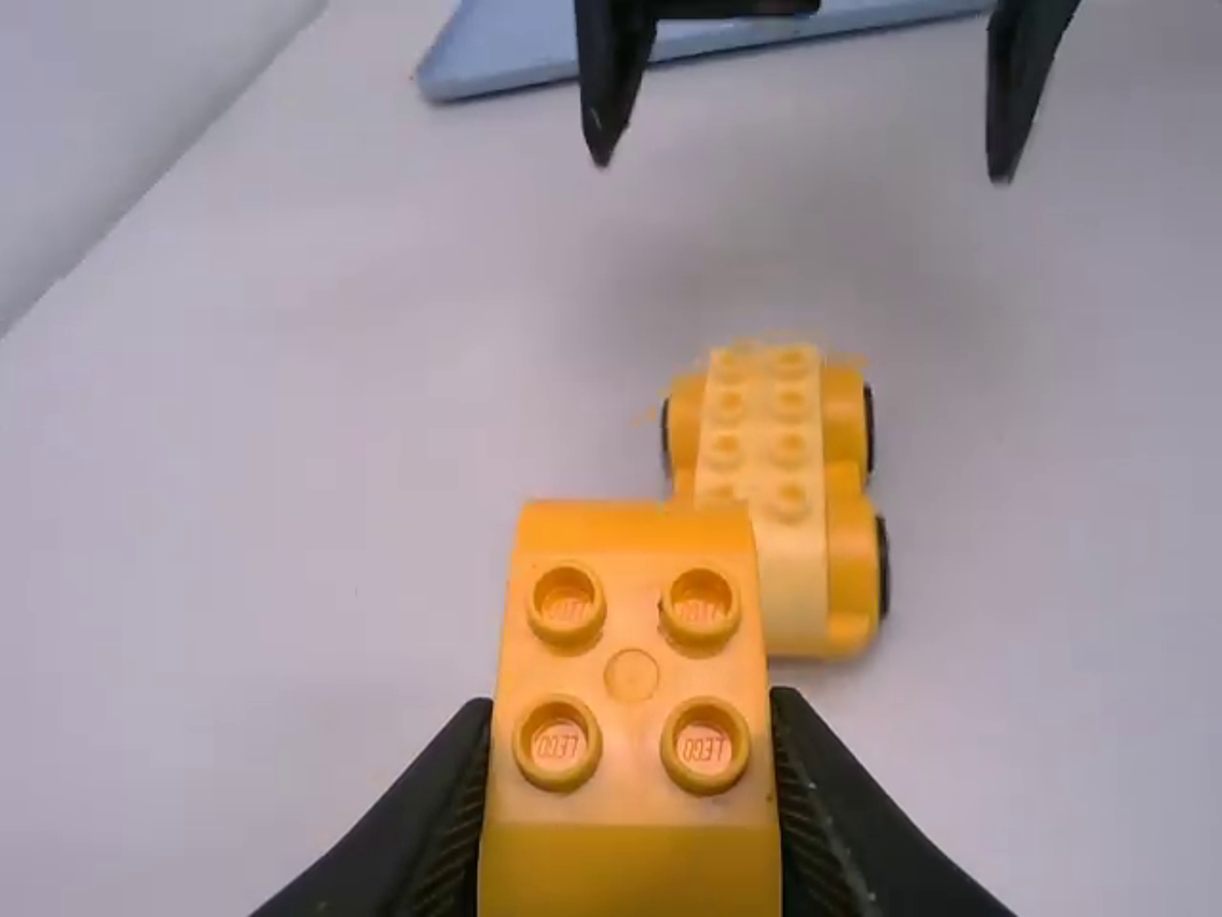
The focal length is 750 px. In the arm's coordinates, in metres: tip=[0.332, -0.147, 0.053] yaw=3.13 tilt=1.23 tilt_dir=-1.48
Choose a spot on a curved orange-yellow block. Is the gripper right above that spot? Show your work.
Curved orange-yellow block: at (632, 671)
Where the gripper would land: (631, 736)
Offset right in the picture ~ 0.004 m
Offset up in the picture ~ 0.003 m
Picture right, in the arm's axes = (cos(yaw), sin(yaw)) = (cos(3.13), sin(3.13)) = (-1.000, 0.012)
Picture up, in the arm's axes = (-sin(yaw), cos(yaw)) = (-0.012, -1.000)
Move = offset right * picture right + offset up * picture up = 0.004 * (-1.000, 0.012) + 0.003 * (-0.012, -1.000) = (-0.004, -0.003) m
Target = tip + move = (0.332, -0.147) + (-0.004, -0.003) = (0.328, -0.150) m
Length of the move = sqrt((-0.004)**2 + (-0.003)**2) = 0.005 m
Lined up (within 0.02 m)? 0.005 < 0.02, so yes
